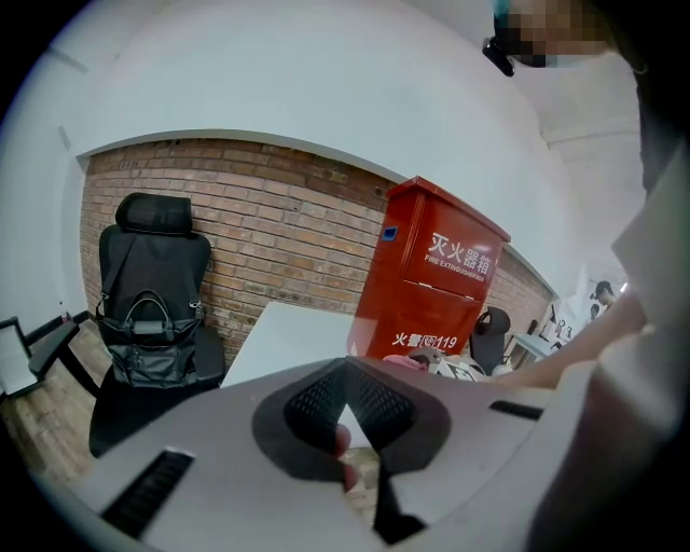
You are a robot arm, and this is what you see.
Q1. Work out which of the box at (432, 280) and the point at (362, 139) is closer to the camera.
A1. box at (432, 280)

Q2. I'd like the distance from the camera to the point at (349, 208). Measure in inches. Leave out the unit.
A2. 28.2

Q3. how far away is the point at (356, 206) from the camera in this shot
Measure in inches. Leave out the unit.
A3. 28.3

